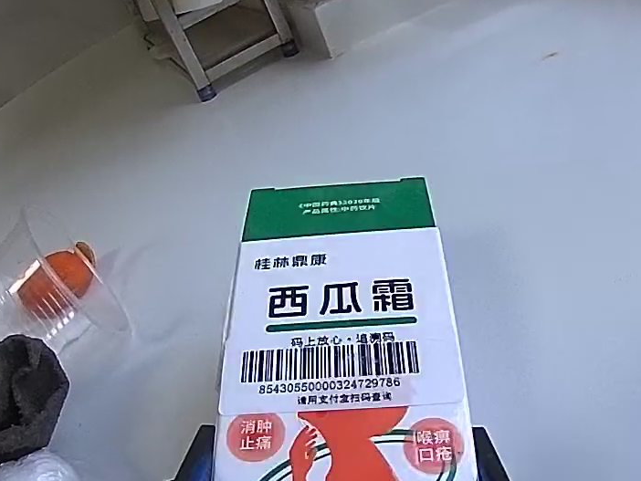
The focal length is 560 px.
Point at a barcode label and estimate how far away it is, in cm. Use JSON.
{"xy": [325, 361], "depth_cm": 11.7}
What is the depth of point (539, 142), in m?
0.232
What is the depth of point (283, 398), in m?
0.113
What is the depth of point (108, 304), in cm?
24.9
